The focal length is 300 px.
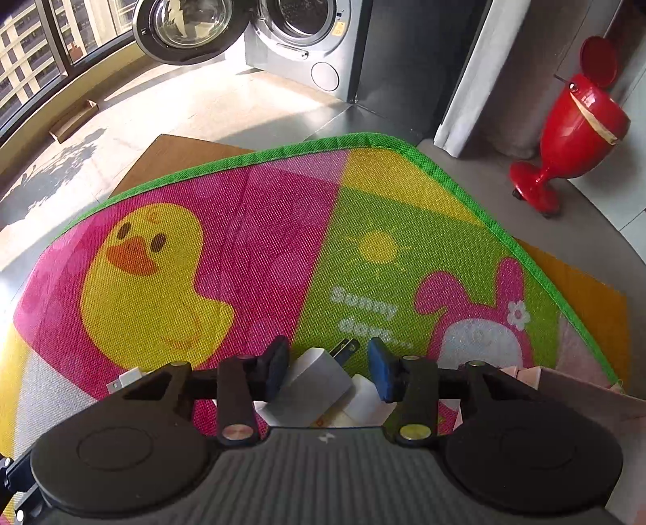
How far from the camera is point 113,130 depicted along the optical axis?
3.273ft

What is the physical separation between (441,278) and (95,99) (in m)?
1.94

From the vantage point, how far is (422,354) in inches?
6.70

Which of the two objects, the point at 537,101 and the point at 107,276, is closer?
the point at 107,276

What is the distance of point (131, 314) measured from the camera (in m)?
0.16

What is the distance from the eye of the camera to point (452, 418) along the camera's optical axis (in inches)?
6.04

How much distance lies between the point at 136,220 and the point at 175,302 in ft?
0.25

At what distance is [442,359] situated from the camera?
0.555ft

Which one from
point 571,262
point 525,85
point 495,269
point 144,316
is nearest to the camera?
point 144,316

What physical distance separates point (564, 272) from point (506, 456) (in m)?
0.25

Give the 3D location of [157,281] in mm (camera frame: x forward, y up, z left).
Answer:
(175, -6, 112)

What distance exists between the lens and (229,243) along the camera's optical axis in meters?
0.19

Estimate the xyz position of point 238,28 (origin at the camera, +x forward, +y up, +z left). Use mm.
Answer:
(924, 1034, 381)

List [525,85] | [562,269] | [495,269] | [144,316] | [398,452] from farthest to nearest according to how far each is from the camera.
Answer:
[525,85] → [562,269] → [495,269] → [144,316] → [398,452]

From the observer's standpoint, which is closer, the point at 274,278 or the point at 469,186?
the point at 274,278

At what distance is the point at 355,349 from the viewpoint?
0.534ft

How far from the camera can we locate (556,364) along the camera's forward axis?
6.69 inches

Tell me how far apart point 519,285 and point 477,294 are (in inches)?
1.59

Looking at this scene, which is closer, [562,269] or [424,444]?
[424,444]

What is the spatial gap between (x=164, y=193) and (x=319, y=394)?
18.3 centimetres

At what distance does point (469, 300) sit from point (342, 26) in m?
1.06

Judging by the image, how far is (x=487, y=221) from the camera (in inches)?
8.18

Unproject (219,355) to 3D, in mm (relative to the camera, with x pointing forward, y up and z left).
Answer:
(162, -49, 63)
